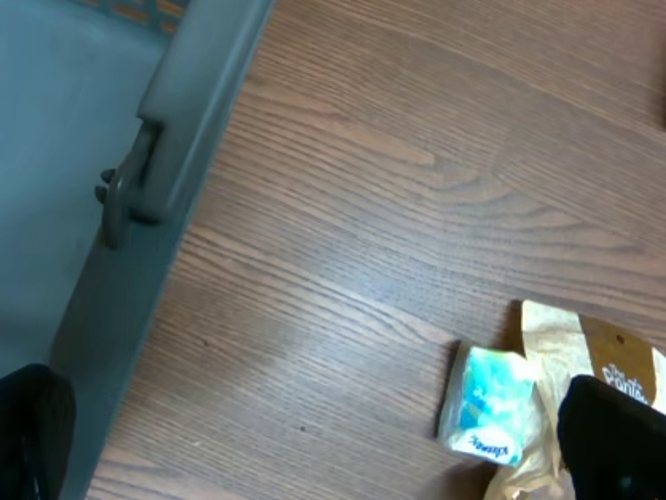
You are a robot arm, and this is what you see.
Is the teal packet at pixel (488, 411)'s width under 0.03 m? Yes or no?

no

